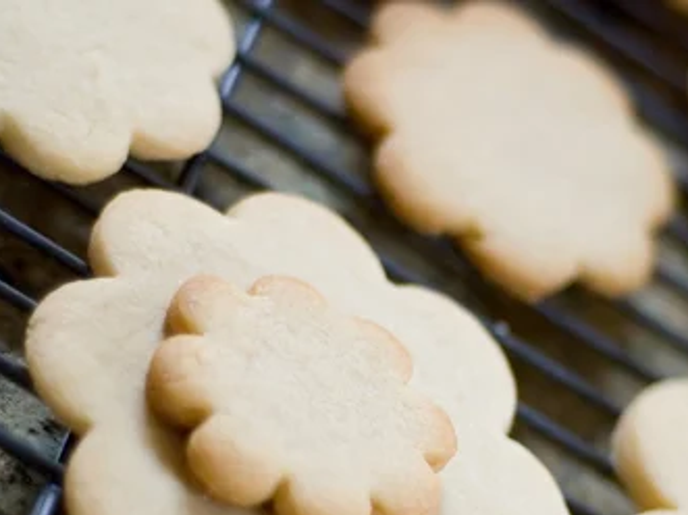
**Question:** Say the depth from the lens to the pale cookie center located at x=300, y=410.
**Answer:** about 258 mm

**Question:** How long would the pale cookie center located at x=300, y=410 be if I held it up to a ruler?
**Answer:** about 45 mm

